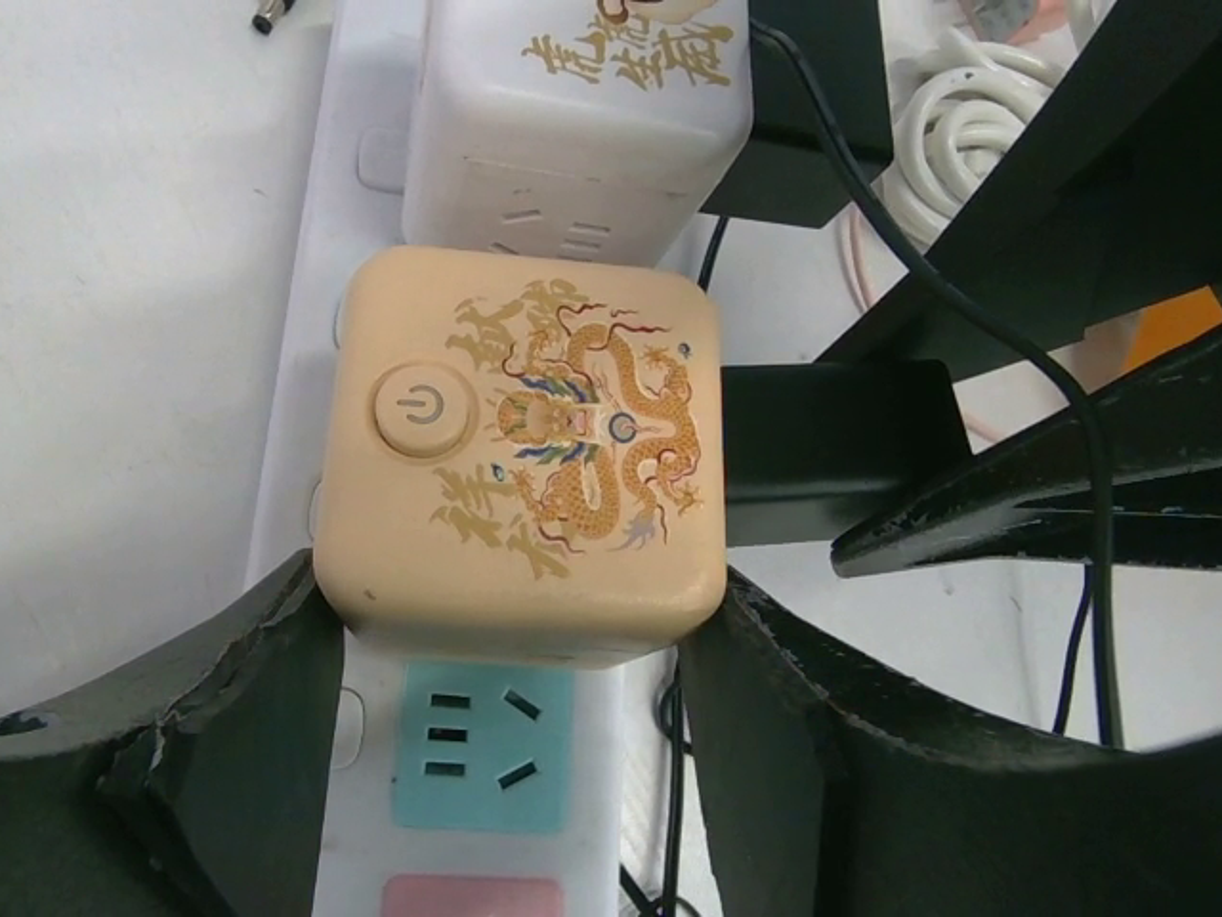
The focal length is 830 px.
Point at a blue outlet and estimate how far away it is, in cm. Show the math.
Pixel: (478, 747)
Endpoints: (398, 743), (569, 752)
Size in pixels = √((569 − 398)² + (752 − 743)²) = 171 px
Actual size ≈ 3.5 cm
Distance from the camera = focal length × actual size ÷ size in pixels = 830 × 3.5 ÷ 171 = 17.0 cm
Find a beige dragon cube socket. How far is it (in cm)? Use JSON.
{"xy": [524, 447], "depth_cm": 12.1}
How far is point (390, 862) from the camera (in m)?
0.161
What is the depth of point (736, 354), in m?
0.296
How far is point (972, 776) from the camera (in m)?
0.050
